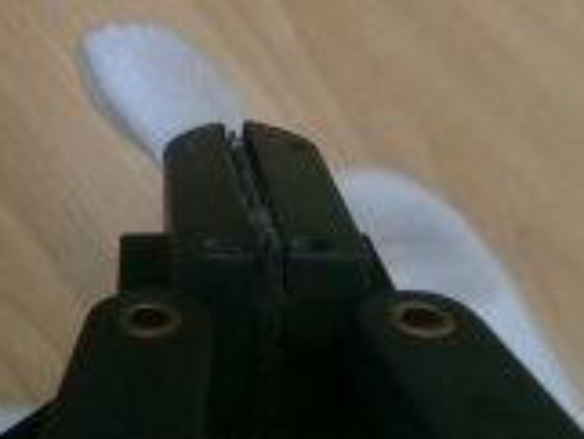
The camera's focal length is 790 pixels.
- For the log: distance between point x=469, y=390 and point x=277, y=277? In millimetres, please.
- I get 22 millimetres.
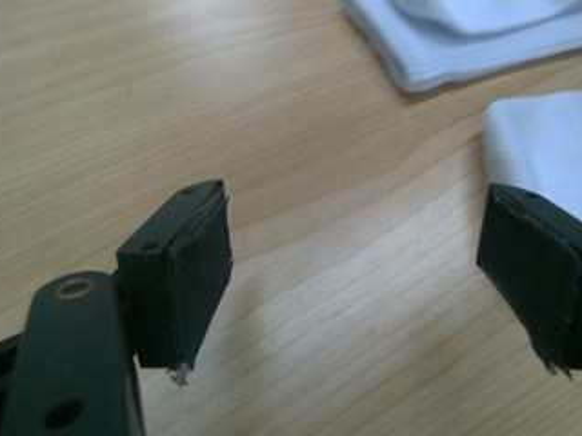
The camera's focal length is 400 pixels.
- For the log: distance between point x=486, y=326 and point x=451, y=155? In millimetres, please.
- I get 68 millimetres.
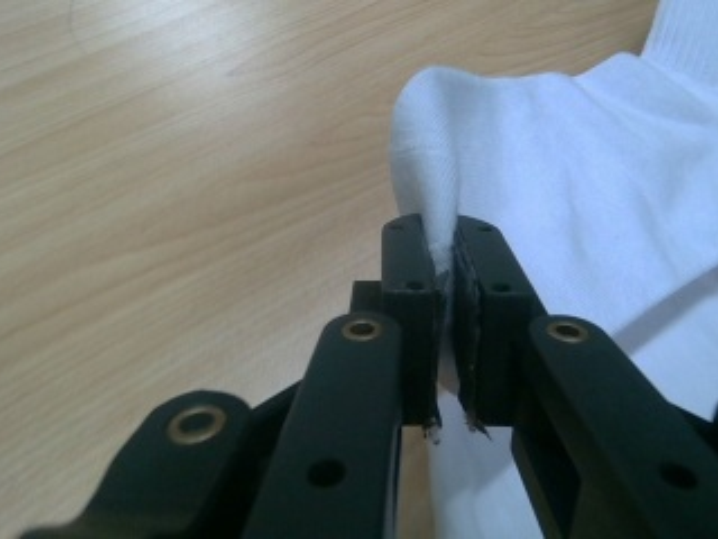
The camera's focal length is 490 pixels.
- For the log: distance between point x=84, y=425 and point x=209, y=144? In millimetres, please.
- I get 111 millimetres.
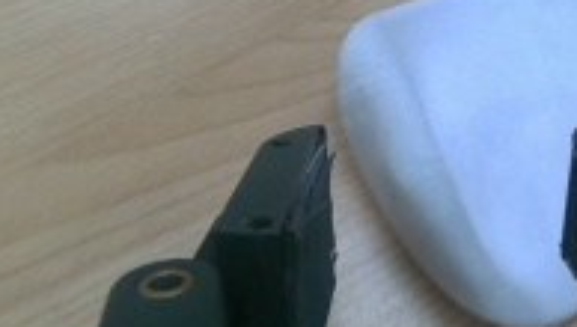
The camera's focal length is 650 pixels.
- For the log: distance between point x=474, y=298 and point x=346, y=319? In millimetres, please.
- I get 26 millimetres.
